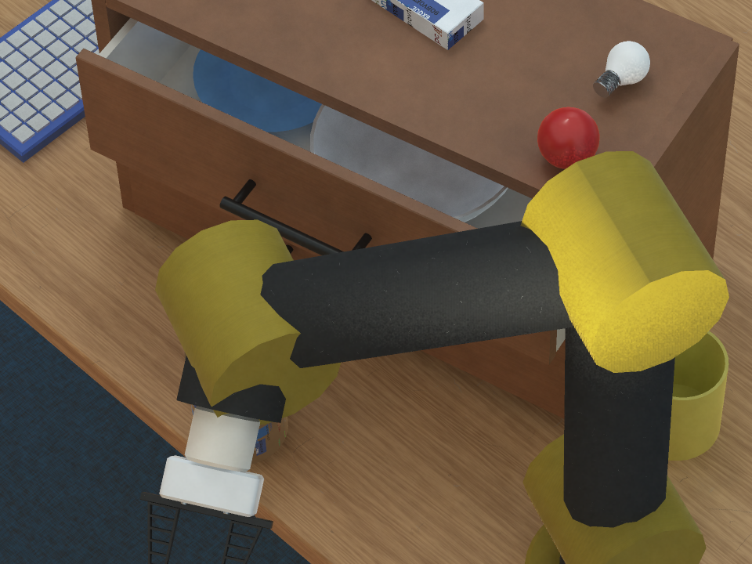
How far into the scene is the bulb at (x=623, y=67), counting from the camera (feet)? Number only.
7.6
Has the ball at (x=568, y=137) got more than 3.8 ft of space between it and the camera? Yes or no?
yes
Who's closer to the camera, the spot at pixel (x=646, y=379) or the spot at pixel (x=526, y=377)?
spot at pixel (x=646, y=379)
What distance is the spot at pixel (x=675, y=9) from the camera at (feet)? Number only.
9.2
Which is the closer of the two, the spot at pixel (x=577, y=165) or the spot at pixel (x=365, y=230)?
spot at pixel (x=577, y=165)
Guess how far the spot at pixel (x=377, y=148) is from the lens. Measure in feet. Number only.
8.2
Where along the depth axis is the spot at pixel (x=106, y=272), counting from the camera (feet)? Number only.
8.6
